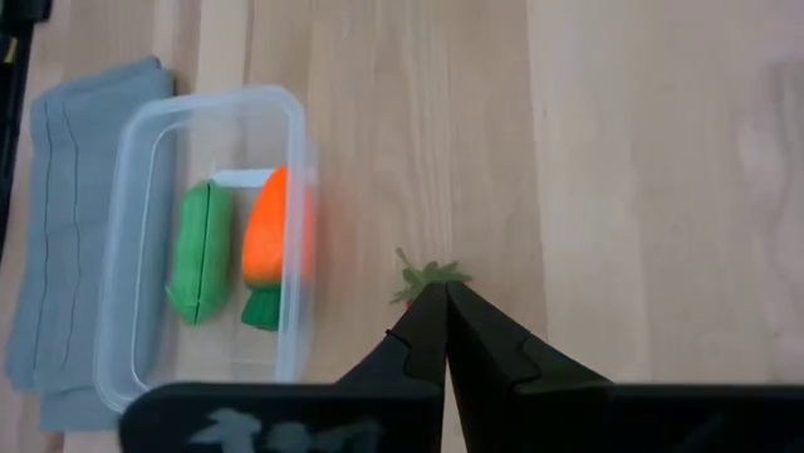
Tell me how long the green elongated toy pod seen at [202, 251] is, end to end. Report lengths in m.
The longest measurement of the green elongated toy pod seen at [202, 251] is around 0.089 meters.
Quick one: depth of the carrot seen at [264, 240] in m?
Seen from the camera, the carrot seen at [264, 240] lies at a depth of 0.218 meters.
